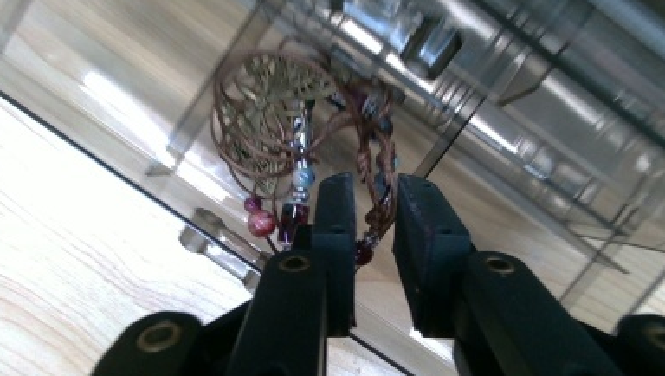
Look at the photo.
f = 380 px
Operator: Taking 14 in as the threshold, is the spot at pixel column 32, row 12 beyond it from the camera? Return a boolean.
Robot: False
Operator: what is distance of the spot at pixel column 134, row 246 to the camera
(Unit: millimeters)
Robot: 170
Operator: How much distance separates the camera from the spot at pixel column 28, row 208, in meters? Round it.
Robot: 0.17
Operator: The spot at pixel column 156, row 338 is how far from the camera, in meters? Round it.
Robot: 0.06
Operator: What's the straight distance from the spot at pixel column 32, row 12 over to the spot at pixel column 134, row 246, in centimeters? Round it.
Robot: 11
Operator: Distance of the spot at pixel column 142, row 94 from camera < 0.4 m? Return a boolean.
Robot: True
